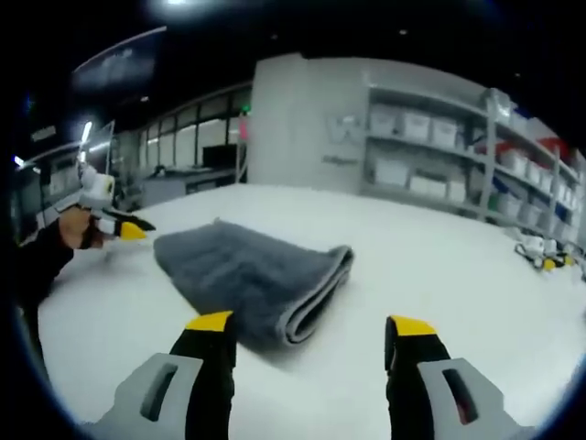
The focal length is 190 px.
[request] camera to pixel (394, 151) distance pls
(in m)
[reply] I'd say 2.213m.
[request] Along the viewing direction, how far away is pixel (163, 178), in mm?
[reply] Pixel (163, 178) sits about 2001mm away.
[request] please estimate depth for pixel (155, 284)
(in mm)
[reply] Its depth is about 225mm.
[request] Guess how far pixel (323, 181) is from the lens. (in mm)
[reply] The camera is 2677mm from pixel (323, 181).
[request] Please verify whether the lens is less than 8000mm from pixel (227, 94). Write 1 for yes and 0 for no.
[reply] 1
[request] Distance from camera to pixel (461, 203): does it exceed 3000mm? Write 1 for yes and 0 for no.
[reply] 0
